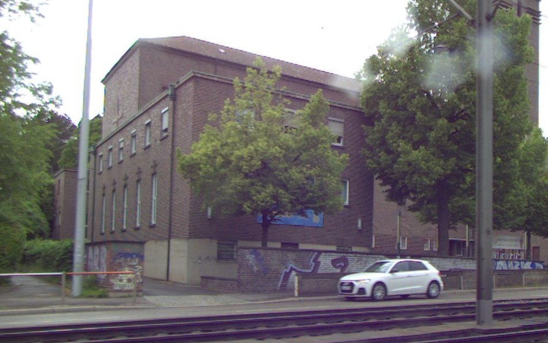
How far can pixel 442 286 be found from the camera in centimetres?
2020

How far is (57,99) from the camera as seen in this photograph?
3312 centimetres

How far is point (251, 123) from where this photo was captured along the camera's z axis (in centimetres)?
2484

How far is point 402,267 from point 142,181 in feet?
61.5

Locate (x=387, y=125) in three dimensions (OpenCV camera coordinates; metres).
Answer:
(5.88, -2.27, 29.27)

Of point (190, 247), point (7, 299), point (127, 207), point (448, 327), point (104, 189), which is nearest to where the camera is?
point (448, 327)

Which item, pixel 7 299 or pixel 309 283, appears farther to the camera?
pixel 309 283

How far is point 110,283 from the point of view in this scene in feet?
61.5

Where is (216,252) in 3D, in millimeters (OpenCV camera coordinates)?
(-2809, 3798, 27446)

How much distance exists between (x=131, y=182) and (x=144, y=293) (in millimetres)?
17525

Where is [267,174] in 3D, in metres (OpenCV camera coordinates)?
(-0.24, 0.14, 22.47)

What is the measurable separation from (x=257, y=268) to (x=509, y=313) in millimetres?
11376

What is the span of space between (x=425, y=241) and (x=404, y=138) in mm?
34987

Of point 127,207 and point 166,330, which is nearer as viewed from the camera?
point 166,330

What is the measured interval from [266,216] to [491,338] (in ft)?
50.9

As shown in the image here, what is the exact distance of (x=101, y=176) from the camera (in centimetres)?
4238

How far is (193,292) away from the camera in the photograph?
773 inches

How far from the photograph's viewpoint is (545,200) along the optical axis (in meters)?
41.0

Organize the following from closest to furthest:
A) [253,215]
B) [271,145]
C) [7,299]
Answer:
1. [7,299]
2. [271,145]
3. [253,215]

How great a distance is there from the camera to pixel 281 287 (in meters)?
21.7

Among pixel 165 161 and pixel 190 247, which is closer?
pixel 190 247

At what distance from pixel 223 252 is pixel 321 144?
8.46m

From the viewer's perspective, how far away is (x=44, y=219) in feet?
176
